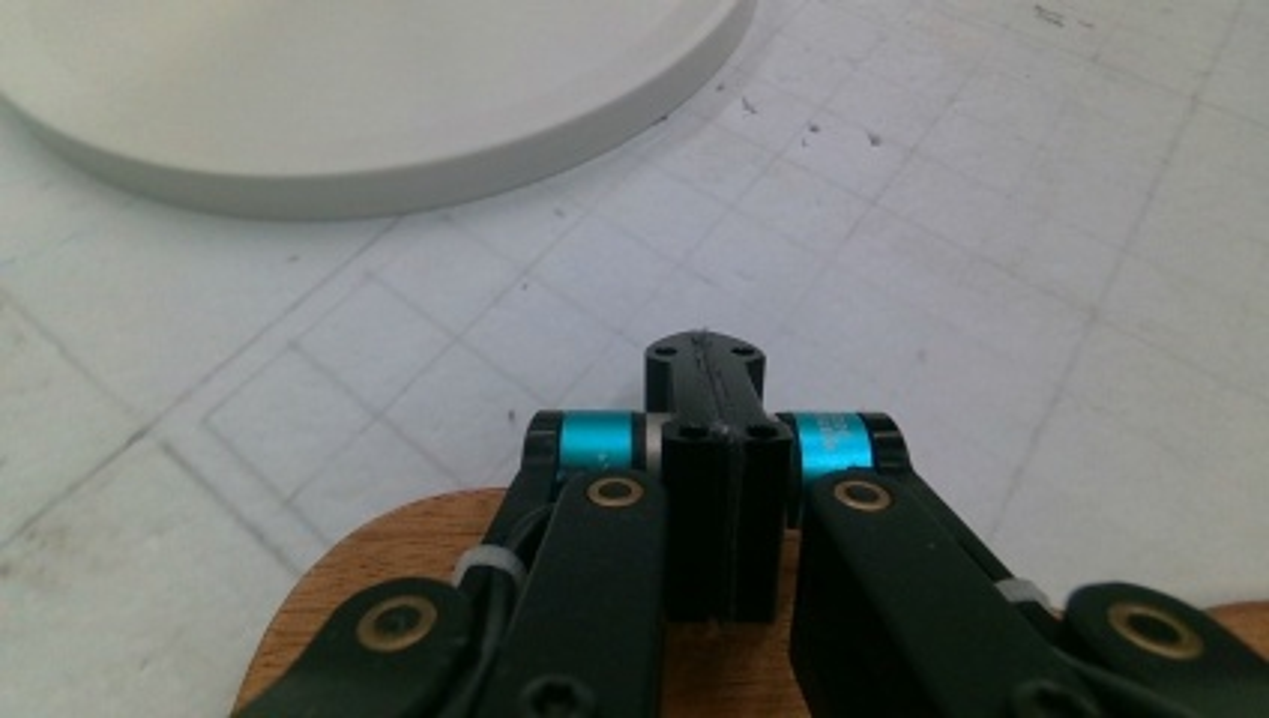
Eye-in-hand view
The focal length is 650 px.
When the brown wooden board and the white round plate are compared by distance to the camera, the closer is the brown wooden board.
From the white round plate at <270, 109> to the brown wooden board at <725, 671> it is 5 inches.
